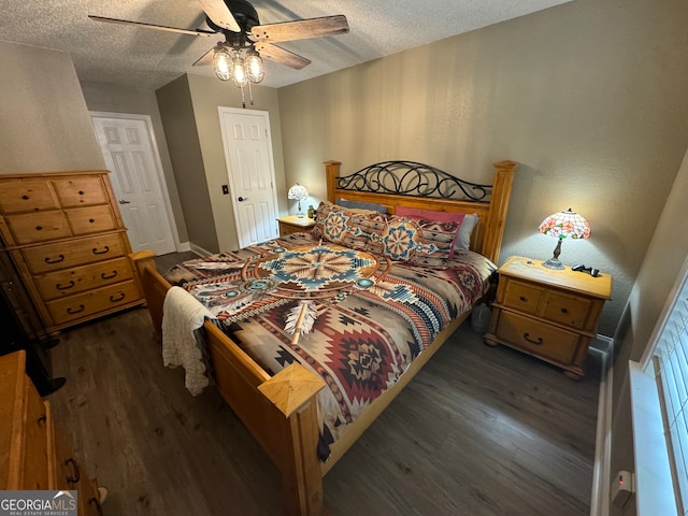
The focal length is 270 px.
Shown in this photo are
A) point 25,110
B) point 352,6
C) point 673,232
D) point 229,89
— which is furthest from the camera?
point 229,89

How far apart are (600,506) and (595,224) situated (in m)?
1.72

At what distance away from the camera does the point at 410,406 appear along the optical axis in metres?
1.76

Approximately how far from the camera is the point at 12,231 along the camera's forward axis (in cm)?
220

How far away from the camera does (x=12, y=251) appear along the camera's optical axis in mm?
2217

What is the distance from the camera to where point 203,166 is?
350 centimetres

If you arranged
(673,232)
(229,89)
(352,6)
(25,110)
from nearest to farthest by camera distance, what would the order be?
(673,232)
(352,6)
(25,110)
(229,89)

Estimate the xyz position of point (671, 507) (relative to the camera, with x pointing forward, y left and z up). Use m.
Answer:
(0.75, -0.90, -0.69)

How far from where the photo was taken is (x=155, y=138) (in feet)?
13.1

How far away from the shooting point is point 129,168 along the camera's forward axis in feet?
12.8

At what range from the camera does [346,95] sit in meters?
3.18

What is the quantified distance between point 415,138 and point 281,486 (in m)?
2.92

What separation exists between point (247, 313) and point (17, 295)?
222 centimetres

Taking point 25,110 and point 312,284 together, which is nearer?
point 312,284

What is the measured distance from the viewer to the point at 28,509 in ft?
2.18

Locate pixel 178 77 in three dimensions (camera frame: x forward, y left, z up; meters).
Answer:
(3.32, 2.01, 2.19)

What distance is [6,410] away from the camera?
0.78m

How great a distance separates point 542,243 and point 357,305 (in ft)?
5.68

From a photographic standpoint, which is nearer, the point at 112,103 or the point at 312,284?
the point at 312,284

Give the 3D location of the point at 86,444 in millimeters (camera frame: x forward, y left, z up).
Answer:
(1558, 1469, -1064)

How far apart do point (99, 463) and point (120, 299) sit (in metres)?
1.80

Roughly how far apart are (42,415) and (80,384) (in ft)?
4.25
